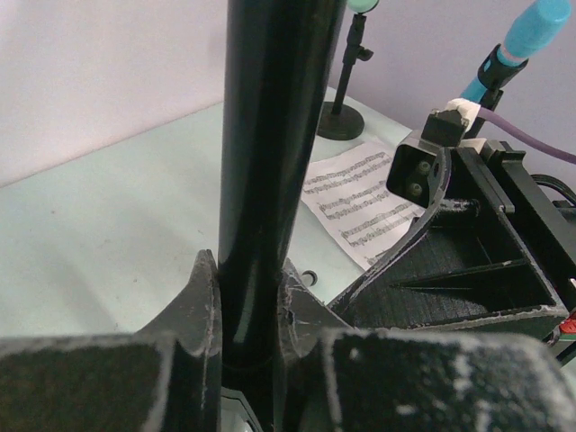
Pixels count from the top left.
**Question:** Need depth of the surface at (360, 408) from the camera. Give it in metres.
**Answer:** 0.031 m.

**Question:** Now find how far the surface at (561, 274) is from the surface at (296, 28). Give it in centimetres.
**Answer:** 14.4 cm.

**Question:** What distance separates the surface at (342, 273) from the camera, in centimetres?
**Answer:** 48.9 cm.

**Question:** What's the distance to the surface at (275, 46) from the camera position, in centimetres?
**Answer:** 5.9 cm.

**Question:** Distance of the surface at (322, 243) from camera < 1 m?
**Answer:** Yes.

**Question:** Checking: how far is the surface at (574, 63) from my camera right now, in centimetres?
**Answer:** 59.6 cm.

